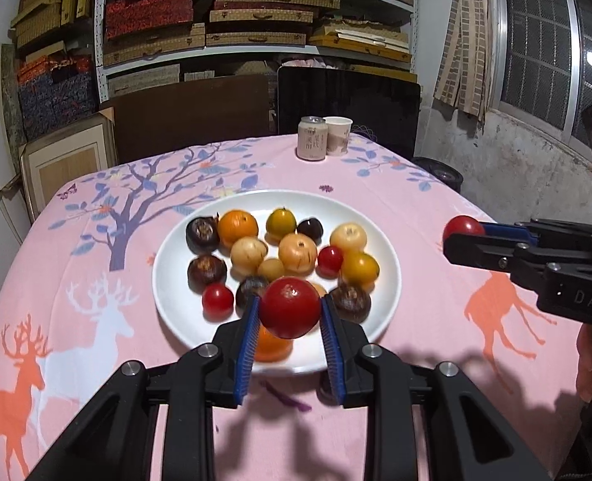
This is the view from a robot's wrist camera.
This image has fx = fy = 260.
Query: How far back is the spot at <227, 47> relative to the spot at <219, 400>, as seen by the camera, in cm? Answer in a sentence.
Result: The spot at <227, 47> is more remote from the camera than the spot at <219, 400> by 92.7 cm.
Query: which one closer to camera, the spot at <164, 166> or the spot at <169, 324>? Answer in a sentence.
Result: In the comparison between the spot at <164, 166> and the spot at <169, 324>, the closer to the camera is the spot at <169, 324>.
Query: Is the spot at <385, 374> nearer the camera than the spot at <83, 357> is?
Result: yes
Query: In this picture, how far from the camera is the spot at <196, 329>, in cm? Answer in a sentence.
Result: In camera coordinates, the spot at <196, 329> has a depth of 20.5 cm.
